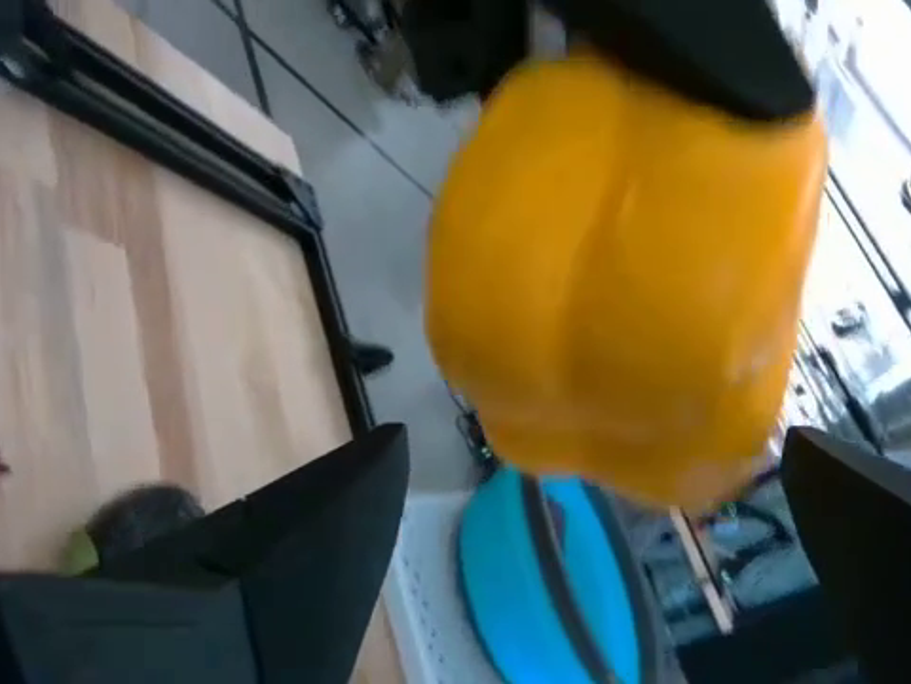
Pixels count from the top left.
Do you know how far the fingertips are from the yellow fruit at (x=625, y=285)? 0.031 m
